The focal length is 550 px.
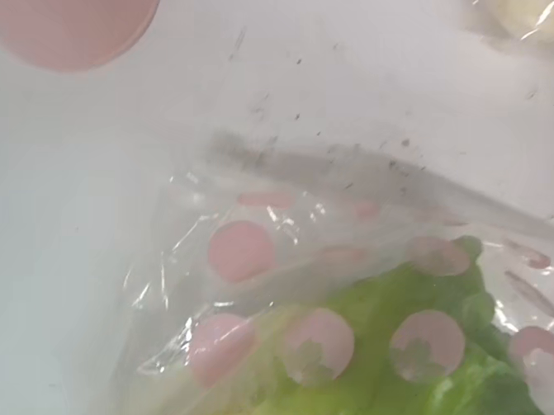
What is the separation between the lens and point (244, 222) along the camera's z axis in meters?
0.30

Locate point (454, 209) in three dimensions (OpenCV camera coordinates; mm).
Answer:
(97, 1, 291)

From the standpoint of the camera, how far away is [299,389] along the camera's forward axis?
20.8 centimetres

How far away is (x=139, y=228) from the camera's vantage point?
305 mm

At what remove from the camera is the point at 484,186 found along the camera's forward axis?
29.1 centimetres

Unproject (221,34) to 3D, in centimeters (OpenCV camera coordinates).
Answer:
(-2.9, -9.2, 32.1)

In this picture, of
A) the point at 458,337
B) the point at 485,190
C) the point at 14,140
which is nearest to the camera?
the point at 458,337

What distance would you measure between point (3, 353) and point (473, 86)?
0.27 meters

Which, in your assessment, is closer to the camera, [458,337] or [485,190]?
[458,337]

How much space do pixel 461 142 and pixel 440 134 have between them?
0.042ft

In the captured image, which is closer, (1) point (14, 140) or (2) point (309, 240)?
(2) point (309, 240)

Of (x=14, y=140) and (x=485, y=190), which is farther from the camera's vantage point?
(x=14, y=140)

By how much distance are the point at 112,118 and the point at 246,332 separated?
144 millimetres

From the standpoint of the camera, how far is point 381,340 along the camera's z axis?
0.679ft

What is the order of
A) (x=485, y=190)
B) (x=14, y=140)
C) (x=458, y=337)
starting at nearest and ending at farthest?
(x=458, y=337)
(x=485, y=190)
(x=14, y=140)

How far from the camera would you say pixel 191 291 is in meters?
0.30

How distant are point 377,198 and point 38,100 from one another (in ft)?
0.60

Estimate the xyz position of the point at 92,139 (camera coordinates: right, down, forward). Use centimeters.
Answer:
(-9.2, -3.5, 31.6)

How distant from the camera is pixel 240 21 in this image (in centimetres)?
32.1

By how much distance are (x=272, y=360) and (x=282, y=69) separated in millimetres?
158

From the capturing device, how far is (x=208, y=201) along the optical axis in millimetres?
304

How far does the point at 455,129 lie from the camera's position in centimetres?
29.8

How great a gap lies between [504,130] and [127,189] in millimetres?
205
